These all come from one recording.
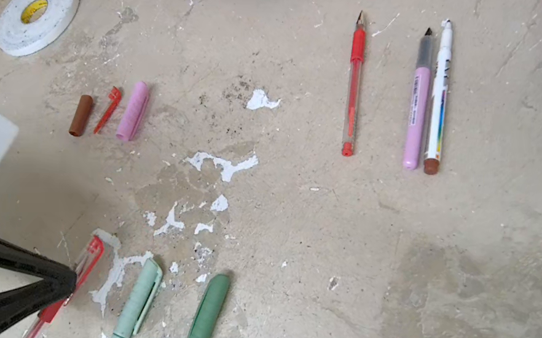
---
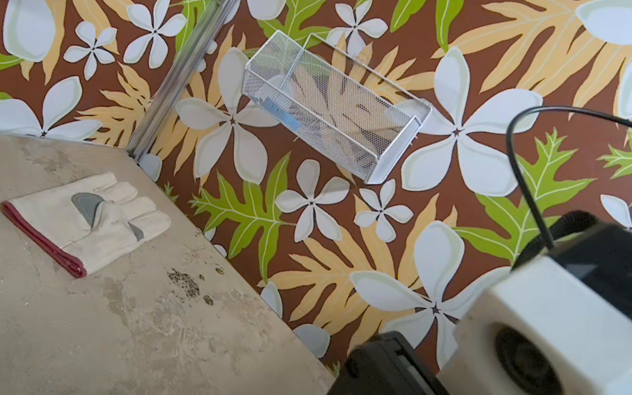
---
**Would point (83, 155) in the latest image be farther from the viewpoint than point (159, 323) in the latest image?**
yes

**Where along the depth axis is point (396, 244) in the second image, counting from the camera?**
It's about 722 mm away.

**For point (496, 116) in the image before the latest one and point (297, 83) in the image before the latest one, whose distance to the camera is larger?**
The farther one is point (297, 83) in the image before the latest one.

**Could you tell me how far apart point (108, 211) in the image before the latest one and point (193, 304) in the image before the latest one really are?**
approx 123 mm

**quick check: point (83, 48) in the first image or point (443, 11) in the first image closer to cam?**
Point (443, 11) in the first image is closest.

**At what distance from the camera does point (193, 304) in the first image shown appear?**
I'd estimate 300 mm.

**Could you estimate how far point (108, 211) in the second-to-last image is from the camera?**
Somewhere near 364 mm.

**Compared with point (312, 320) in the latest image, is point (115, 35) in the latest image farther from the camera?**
no

